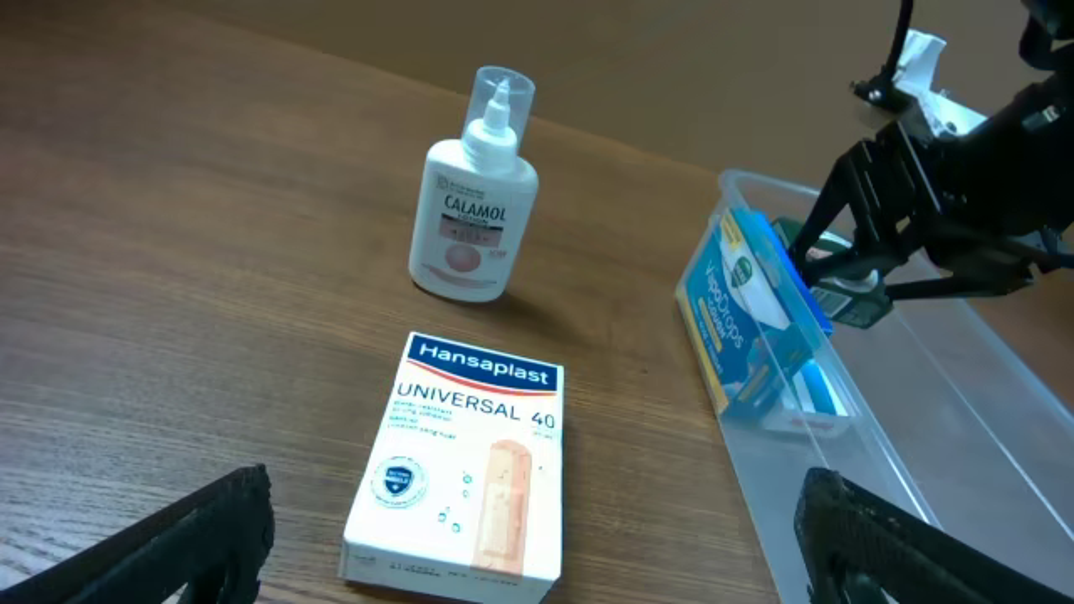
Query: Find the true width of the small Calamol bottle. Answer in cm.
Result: 6.2 cm
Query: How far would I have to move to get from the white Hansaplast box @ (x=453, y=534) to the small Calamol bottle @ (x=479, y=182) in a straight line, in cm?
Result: 17.2 cm
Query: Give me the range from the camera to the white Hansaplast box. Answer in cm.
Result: 20.3 cm
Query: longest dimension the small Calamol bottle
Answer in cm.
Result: 13.8 cm
